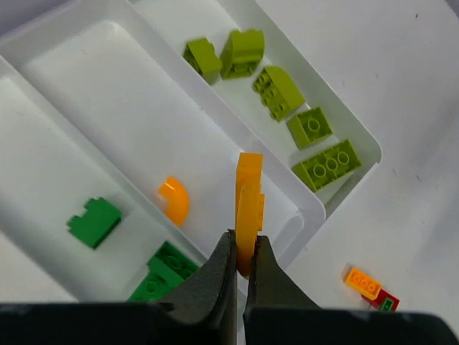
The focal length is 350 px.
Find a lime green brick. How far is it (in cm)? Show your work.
Pixel: (310, 128)
Opposite edges: (292, 136), (325, 119)
Size in pixels = √((325 - 292)² + (136 - 119)²) = 37 px
Real size ≈ 3.8 cm
Distance from the camera = focal length × real size / size in pixels = 350 × 3.8 / 37 = 35.9 cm
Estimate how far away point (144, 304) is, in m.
0.035
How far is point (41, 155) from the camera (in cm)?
26.5
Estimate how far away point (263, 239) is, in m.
0.135
